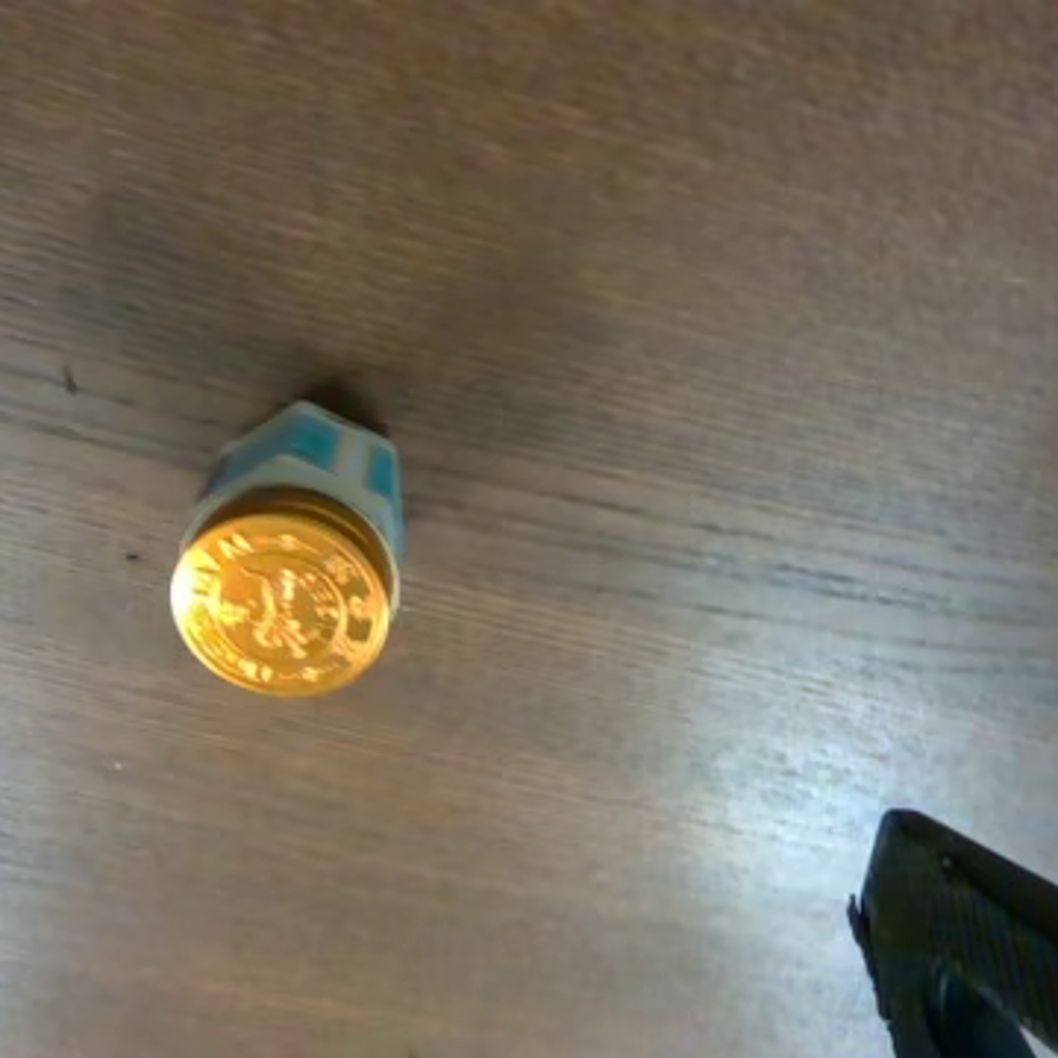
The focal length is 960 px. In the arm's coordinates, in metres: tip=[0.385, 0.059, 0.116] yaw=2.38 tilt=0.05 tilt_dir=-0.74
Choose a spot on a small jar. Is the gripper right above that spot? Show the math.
Small jar: at (286, 574)
Where the gripper would land: (435, 429)
Offset right in the picture ≈ -0.024 m
Offset up in the picture ≈ -0.008 m
Picture right, in the arm's axes = (cos(yaw), sin(yaw)) = (cos(2.38), sin(2.38)) = (-0.724, 0.690)
Picture up, in the arm's axes = (-sin(yaw), cos(yaw)) = (-0.690, -0.724)
Move = offset right × picture right + offset up × picture up = -0.024 × (-0.724, 0.690) + (-0.008) × (-0.690, -0.724) = (0.023, -0.011) m
New position = tip + move = (0.385, 0.059) + (0.023, -0.011) = (0.408, 0.048) m
Distance to move = √(0.023² + (-0.011)²) = 0.025 m
Lined up (within 0.02 m)? 0.025 ≥ 0.02, so no
